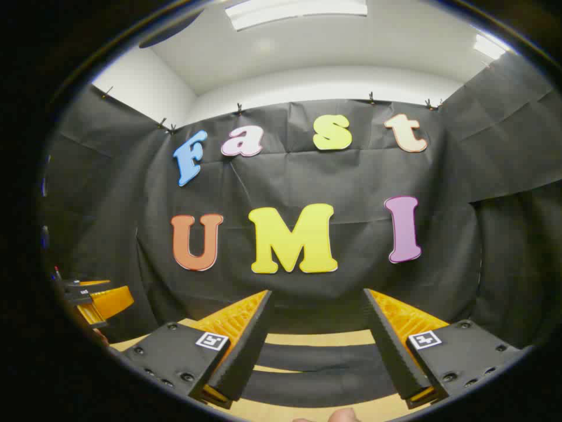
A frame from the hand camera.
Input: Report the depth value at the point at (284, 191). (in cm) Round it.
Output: 75 cm, roughly.
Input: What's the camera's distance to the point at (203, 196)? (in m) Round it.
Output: About 0.83 m.
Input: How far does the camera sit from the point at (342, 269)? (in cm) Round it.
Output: I'd estimate 64 cm.
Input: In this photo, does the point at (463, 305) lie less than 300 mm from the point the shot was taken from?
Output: nope
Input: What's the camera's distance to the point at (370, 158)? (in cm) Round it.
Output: That's 71 cm.
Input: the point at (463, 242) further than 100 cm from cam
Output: nope
